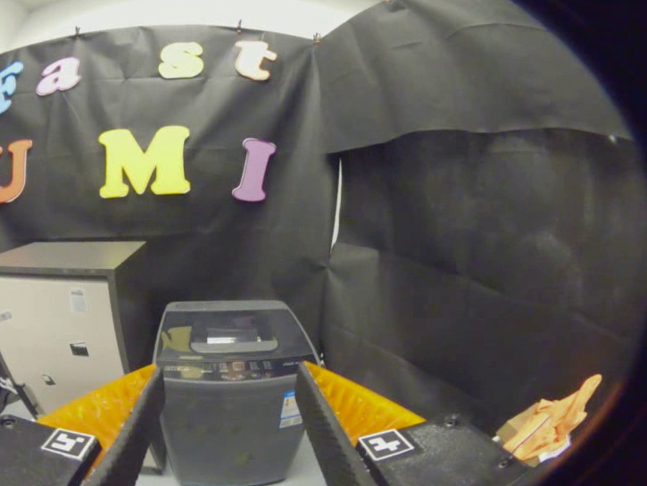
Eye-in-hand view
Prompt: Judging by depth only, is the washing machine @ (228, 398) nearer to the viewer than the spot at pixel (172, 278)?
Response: yes

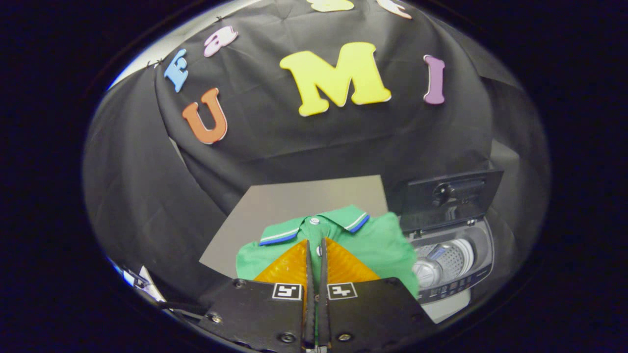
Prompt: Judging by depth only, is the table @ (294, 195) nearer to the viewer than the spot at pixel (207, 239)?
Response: yes

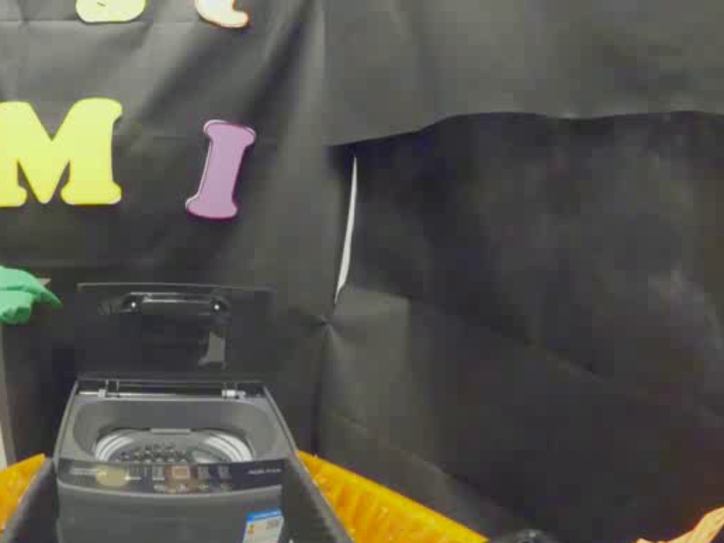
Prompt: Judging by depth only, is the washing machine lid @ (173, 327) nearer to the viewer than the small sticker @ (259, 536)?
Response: no

